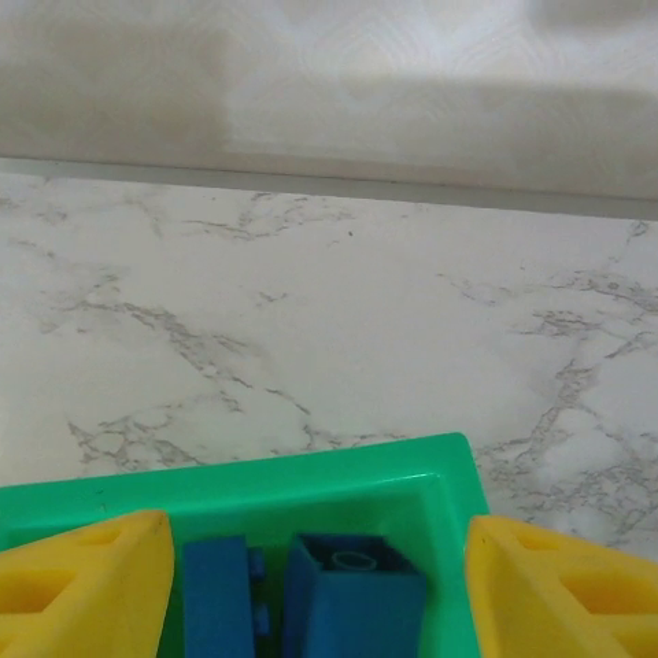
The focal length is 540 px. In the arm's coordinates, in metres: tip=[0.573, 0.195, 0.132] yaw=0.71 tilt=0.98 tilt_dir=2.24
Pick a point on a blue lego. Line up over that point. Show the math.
Blue lego: at (211, 586)
Spot straight below the gripper: (311, 568)
Offset right in the image ≈ -0.023 m
Offset up in the image ≈ -0.002 m
Image right, in the arm's axes = (cos(yaw), sin(yaw)) = (cos(0.71), sin(0.71)) = (0.758, 0.652)
Image up, in the arm's axes = (-sin(yaw), cos(yaw)) = (-0.652, 0.758)
Move = offset right × image right + offset up × image up = -0.023 × (0.758, 0.652) + (-0.002) × (-0.652, 0.758) = (-0.016, -0.017) m
New position = tip + move = (0.573, 0.195) + (-0.016, -0.017) = (0.557, 0.178) m
Distance to move = √((-0.016)² + (-0.017)²) = 0.023 m
Already lined up (within 0.02 m)? 0.023 ≥ 0.02, so no
